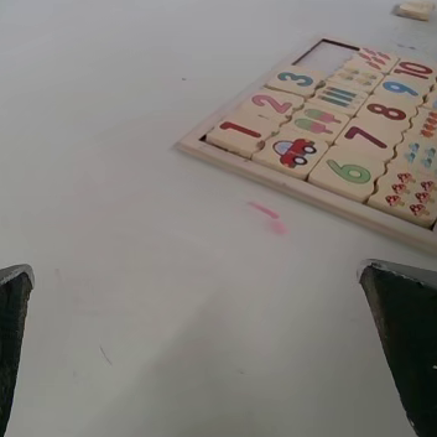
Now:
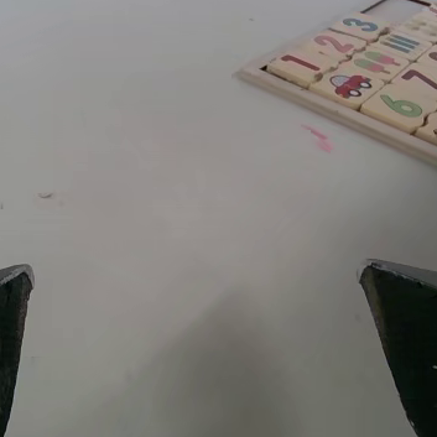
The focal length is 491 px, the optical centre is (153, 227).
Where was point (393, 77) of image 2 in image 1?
[335, 137]
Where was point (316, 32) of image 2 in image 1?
[252, 91]
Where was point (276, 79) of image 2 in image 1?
[217, 151]
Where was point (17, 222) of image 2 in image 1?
out of view
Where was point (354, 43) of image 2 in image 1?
[292, 101]
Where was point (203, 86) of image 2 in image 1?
[140, 166]
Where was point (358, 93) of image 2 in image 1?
[303, 160]
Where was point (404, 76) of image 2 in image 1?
[346, 134]
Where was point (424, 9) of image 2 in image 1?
[353, 55]
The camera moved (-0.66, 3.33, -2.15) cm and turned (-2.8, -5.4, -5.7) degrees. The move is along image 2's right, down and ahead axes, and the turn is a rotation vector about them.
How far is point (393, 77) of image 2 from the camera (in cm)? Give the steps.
Same point in image 1: (335, 137)
Lens distortion: small
Without the rotation = (335, 137) rotated by (2.8, 5.4, 5.7) degrees = (402, 130)
Disparity in y = 130 − 77 = 53 px
Pixels from centre = 130 − 227 = -97 px
Depth = (focal length × move down − pixels from centre × move ahead) ÷ disparity = (491 × 3.33 − (-97) × (-2.15)) ÷ 53 = (1635.03 − 208.55) ÷ 53 = 1426.48 ÷ 53 = 26.9 cm
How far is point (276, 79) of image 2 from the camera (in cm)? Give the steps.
Same point in image 1: (217, 151)
Lens distortion: small
Without the rotation = (217, 151) rotated by (2.8, 5.4, 5.7) degrees = (274, 134)
Disparity in y = 134 − 79 = 55 px
Pixels from centre = 134 − 227 = -93 px
Depth = (focal length × move down − pixels from centre × move ahead) ÷ disparity = (491 × 3.33 − (-93) × (-2.15)) ÷ 55 = (1635.03 − 199.95) ÷ 55 = 1435.08 ÷ 55 = 26.1 cm
